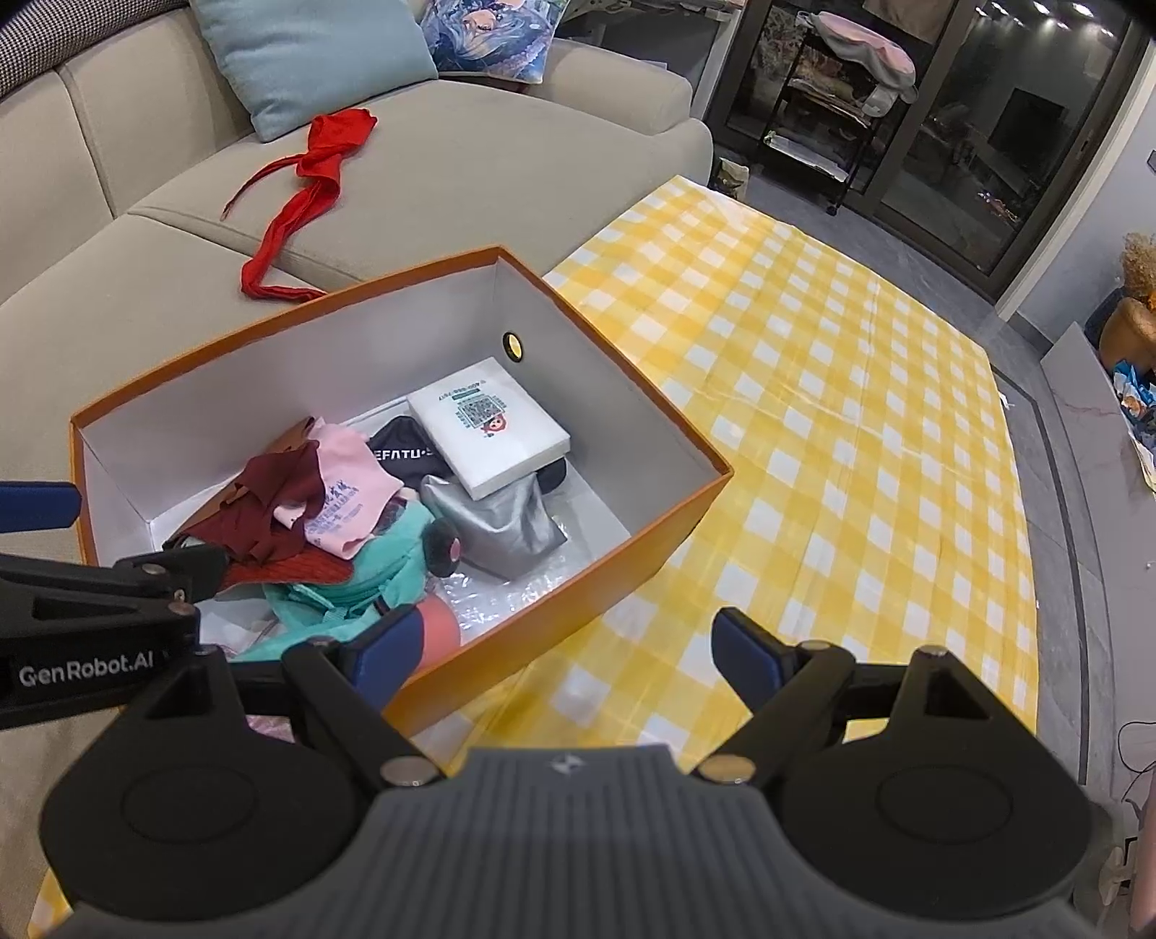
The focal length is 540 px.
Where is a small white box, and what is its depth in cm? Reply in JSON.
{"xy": [491, 432], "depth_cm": 33.4}
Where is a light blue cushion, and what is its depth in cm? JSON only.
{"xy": [295, 60], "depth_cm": 55.1}
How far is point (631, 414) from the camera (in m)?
0.309
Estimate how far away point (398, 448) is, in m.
0.351
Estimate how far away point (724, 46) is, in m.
1.642
